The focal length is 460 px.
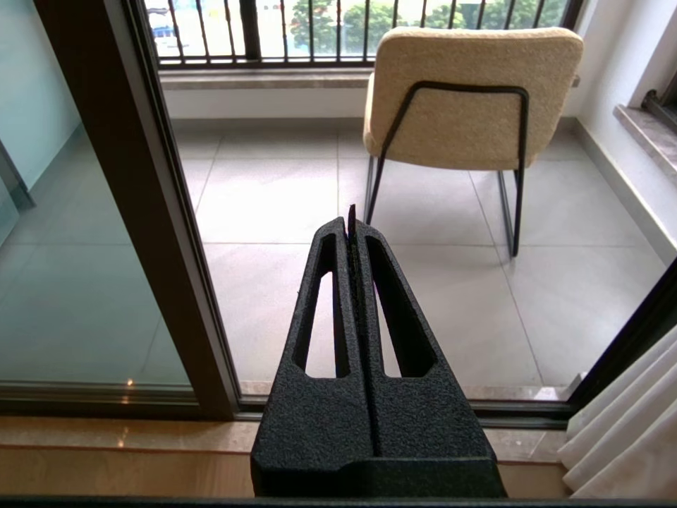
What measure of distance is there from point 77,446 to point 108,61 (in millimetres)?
1070

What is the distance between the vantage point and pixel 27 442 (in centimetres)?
115.9

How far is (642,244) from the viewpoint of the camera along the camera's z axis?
5.947 feet

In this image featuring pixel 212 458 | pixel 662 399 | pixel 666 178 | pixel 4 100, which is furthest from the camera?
pixel 666 178

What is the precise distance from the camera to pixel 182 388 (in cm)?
113.7

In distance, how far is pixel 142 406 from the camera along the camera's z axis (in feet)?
3.869

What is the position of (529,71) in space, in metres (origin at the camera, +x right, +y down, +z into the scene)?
(0.503, -0.482, 1.247)

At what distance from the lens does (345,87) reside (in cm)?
224.2

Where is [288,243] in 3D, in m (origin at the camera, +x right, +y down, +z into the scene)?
(-0.199, -0.037, 1.760)

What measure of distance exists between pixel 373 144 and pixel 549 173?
1.008m

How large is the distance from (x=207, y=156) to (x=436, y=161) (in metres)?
1.143

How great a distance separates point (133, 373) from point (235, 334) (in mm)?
405

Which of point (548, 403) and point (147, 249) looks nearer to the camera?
point (147, 249)

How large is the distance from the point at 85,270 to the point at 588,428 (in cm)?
111.5

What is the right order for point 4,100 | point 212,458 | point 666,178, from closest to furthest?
point 4,100
point 212,458
point 666,178

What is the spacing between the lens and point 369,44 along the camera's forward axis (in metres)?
2.205

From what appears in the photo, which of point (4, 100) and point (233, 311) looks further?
point (233, 311)

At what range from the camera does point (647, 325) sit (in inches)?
38.19

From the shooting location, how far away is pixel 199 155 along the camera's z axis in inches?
84.70

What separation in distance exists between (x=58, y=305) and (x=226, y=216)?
0.995 meters

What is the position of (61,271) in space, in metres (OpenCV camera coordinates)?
(-0.529, 0.034, 0.830)

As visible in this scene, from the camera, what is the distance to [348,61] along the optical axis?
2254 millimetres
